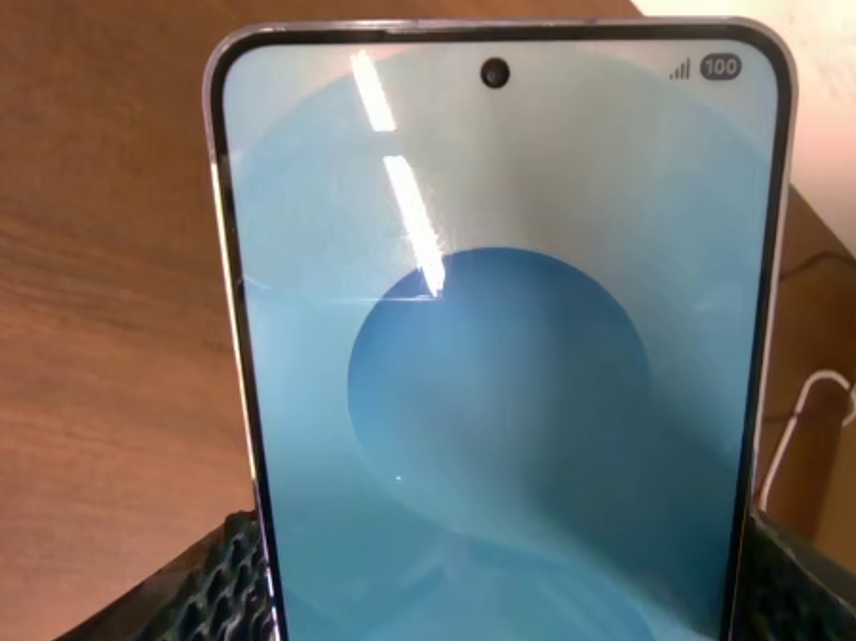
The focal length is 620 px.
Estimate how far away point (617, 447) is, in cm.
8.7
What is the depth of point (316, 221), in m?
0.08
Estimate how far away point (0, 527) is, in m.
0.31
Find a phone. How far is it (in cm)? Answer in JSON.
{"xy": [499, 185], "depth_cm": 7.8}
